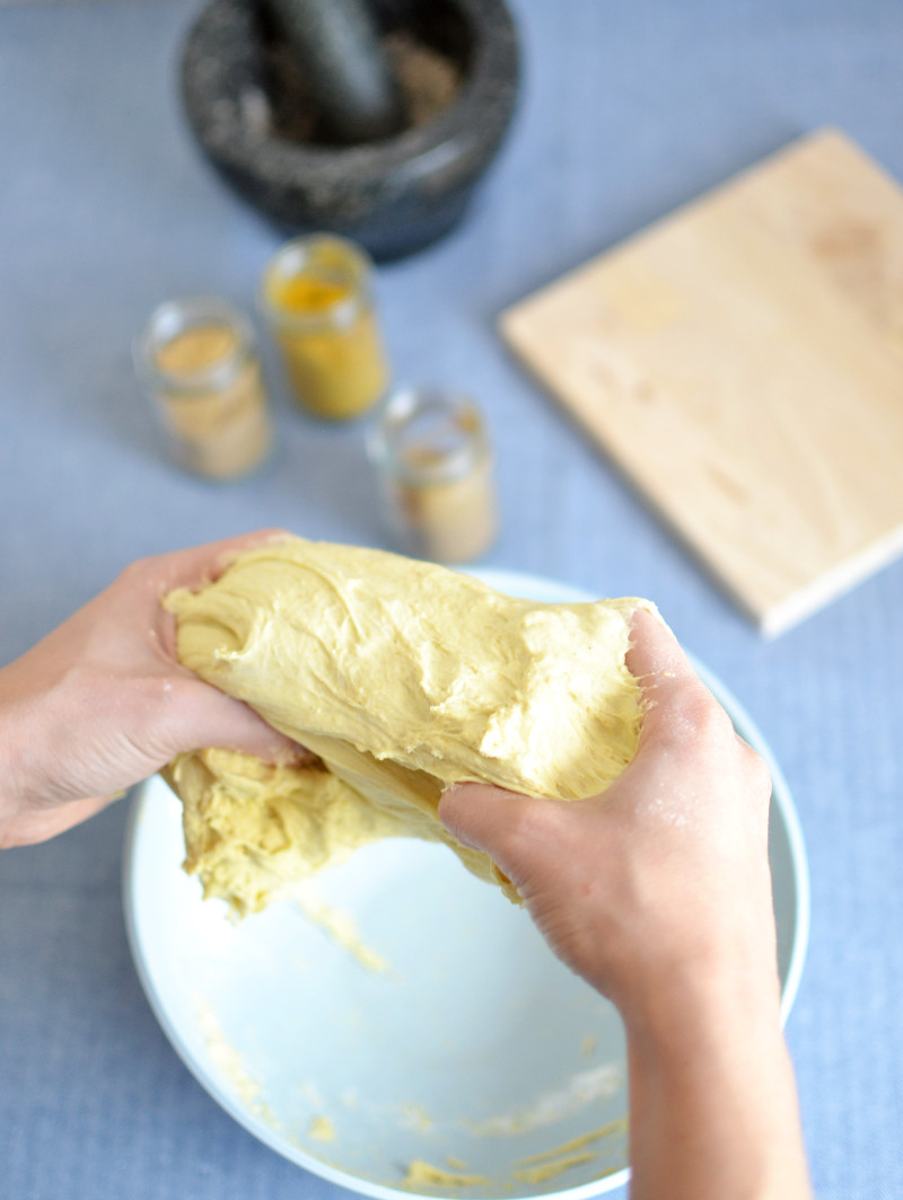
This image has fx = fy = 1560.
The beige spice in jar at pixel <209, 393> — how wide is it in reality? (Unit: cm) About 4.8 centimeters
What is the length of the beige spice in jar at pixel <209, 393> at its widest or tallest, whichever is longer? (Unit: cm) About 8.2 centimeters
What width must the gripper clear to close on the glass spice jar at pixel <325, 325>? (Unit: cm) About 4.6 centimeters
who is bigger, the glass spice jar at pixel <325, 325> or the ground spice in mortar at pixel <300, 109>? The ground spice in mortar
